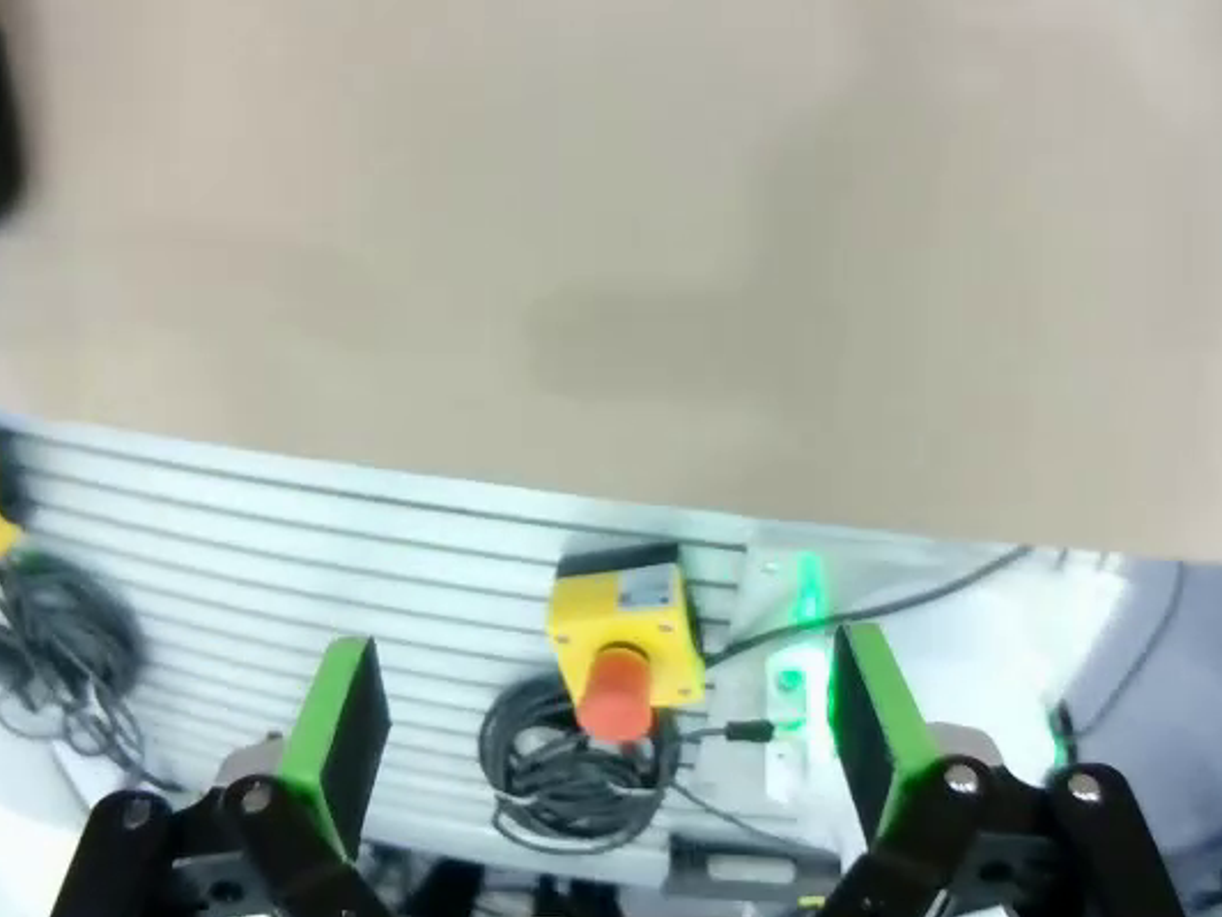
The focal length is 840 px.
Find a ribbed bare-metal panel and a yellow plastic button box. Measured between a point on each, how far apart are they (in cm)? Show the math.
Ribbed bare-metal panel: pixel (272, 520), depth ≈ 49.6 cm
Yellow plastic button box: pixel (625, 614), depth ≈ 42.9 cm
Difference in the image plane ≈ 22.2 cm
Depth difference = 49.6 - 42.9 = 6.7 cm
Distance = √(difference in the image plane² + depth difference²) = √(22.2² + 6.7²) = 23.2 cm
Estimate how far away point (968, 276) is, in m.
0.232
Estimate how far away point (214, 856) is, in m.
0.085
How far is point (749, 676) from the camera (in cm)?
49.0
